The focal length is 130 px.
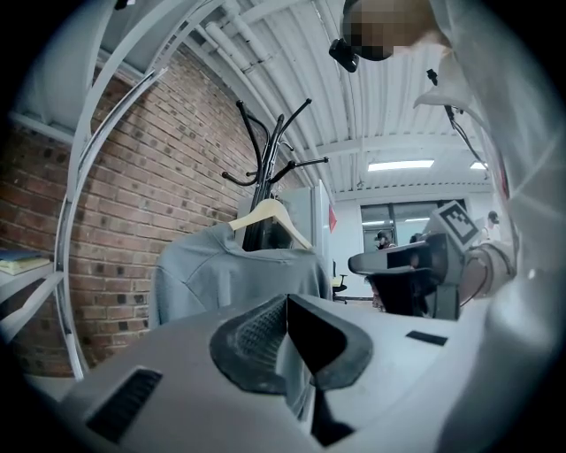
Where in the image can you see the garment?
(230,275)

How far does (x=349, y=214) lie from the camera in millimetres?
3446

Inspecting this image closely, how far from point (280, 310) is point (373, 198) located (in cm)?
398.7

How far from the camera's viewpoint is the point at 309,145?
5.244 ft

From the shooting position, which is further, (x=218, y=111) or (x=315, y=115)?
(x=315, y=115)

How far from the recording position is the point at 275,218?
0.360 m

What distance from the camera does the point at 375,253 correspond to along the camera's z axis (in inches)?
5.74

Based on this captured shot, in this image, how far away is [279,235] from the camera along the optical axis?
0.490 m

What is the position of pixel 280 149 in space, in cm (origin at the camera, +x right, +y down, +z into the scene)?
(-4.2, -108.4, 171.7)

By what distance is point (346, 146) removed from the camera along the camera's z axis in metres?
1.809

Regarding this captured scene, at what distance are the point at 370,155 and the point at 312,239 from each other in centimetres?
245.9

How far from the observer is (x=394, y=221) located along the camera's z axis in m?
3.148

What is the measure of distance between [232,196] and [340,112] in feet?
5.844

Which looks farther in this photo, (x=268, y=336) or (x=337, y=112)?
(x=337, y=112)

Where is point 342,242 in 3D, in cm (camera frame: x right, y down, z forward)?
(159.9, 42.7, 344.0)

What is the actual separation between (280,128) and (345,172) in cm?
266.7

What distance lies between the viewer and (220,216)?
83.1 centimetres

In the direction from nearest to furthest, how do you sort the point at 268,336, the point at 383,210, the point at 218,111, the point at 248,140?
the point at 268,336
the point at 218,111
the point at 248,140
the point at 383,210
